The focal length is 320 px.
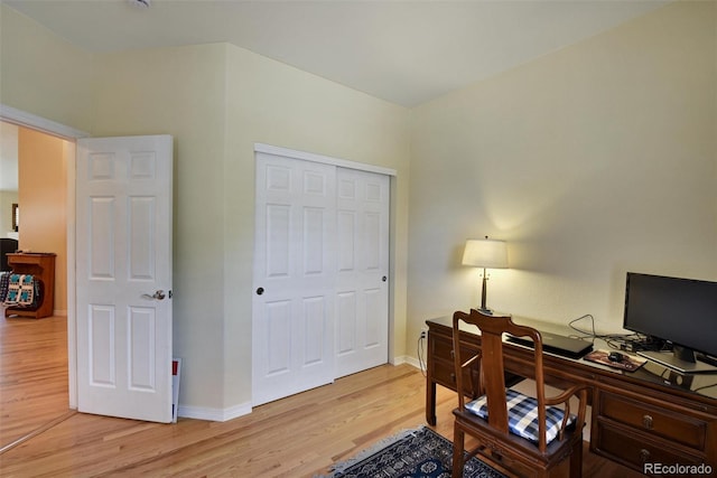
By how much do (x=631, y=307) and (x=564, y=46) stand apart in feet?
6.13

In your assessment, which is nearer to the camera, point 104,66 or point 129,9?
point 129,9

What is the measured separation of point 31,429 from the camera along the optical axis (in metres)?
2.20

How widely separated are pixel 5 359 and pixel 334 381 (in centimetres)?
341

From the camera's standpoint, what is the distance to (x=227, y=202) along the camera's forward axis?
7.89ft

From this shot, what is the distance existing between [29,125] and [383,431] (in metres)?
3.17

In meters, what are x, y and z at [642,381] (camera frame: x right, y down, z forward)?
(1.27, 0.63, 1.44)

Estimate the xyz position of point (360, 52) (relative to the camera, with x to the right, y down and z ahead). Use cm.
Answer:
(1, -142, 246)

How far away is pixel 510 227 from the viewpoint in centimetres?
268

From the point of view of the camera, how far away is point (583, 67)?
2285mm

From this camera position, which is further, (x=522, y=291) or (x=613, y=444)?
(x=522, y=291)

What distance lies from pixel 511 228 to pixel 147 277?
283 cm

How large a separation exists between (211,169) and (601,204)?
275 centimetres

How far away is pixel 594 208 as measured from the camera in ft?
7.29

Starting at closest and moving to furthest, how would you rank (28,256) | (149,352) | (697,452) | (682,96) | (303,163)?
1. (697,452)
2. (682,96)
3. (149,352)
4. (303,163)
5. (28,256)

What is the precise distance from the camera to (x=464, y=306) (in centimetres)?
299

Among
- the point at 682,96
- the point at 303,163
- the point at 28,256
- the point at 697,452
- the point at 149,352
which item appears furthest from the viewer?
the point at 28,256

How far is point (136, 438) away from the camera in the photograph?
214 cm

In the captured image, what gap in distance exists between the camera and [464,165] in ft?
9.88

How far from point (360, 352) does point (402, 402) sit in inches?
28.7

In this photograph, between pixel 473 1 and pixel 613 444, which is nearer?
pixel 613 444

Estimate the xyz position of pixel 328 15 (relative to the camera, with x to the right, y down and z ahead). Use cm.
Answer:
(-19, -143, 206)

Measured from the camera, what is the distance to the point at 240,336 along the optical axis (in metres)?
2.47
